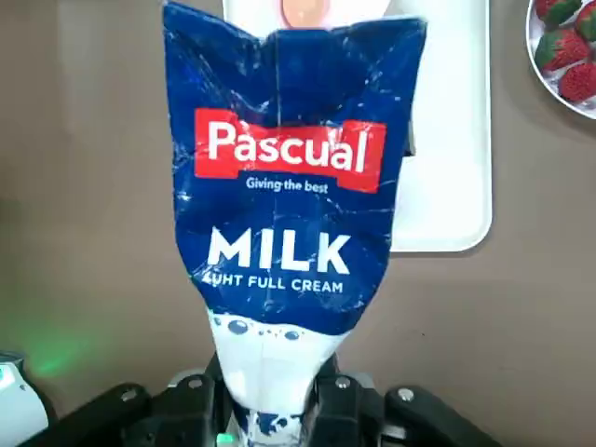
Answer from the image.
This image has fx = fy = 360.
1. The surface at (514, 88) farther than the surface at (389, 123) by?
251 mm
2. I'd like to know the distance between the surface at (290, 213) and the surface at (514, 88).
339 mm
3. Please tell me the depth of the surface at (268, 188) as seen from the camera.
93 mm
